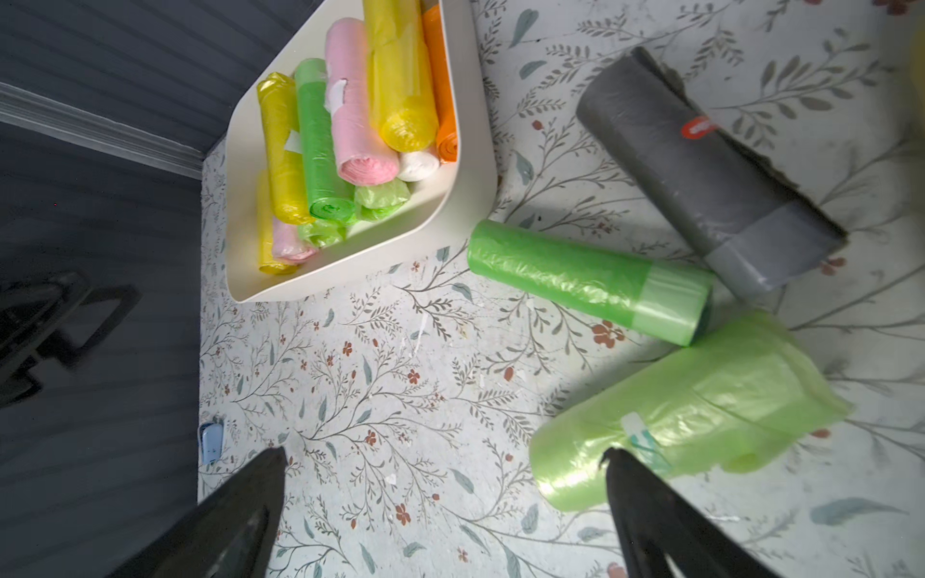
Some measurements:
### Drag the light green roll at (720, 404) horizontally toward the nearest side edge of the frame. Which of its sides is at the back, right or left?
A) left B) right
A)

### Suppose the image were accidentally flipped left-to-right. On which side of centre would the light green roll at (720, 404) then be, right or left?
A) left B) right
A)

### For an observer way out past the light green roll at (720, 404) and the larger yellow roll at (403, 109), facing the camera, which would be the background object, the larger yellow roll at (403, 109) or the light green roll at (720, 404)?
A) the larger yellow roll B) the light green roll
B)

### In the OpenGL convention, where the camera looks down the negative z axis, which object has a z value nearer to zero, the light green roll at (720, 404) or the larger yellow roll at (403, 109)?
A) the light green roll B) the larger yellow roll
A)

